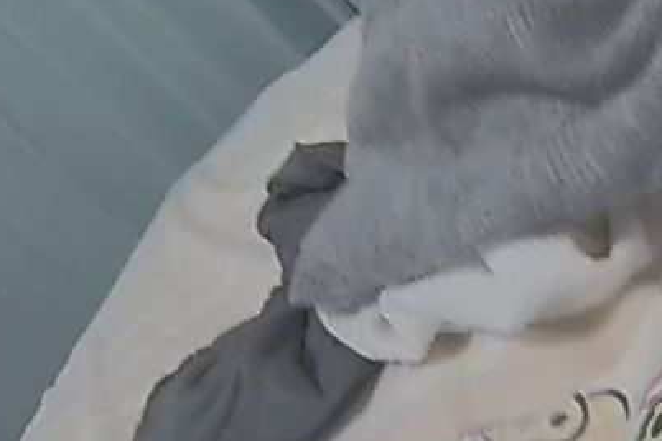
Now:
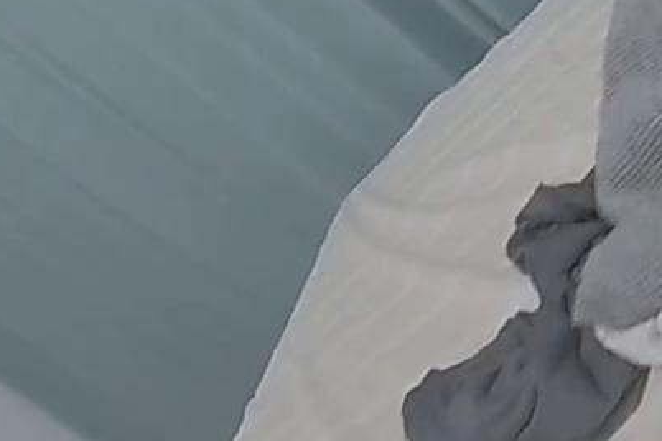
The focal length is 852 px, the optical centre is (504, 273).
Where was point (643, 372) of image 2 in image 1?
[373, 369]
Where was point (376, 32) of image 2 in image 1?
[228, 4]
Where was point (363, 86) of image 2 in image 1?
[210, 59]
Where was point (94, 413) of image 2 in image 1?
out of view
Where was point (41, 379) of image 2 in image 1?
out of view
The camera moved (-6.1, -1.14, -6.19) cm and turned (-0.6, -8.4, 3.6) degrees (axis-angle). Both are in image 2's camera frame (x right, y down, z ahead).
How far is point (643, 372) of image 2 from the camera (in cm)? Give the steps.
Same point in image 1: (373, 369)
Lens distortion: small
Corrected for the turn = (373, 369) rotated by (0.6, 8.4, -3.6) degrees = (505, 363)
Parallax in x = 505 − 643 = -138 px
Pixels from centre = 505 − 504 = 1 px
Depth = (focal length × move right − pixels from centre × move ahead) / parallax = (852 × (-6.1) − 1 × (-6.19)) / (-138) = (-5197.2 − (-6.19)) / (-138) = -5191.01 / (-138) = 37.6 cm
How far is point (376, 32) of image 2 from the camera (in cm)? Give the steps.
Same point in image 1: (228, 4)
Lens distortion: too large to triangulate
Estimated depth ≈ 149.4 cm
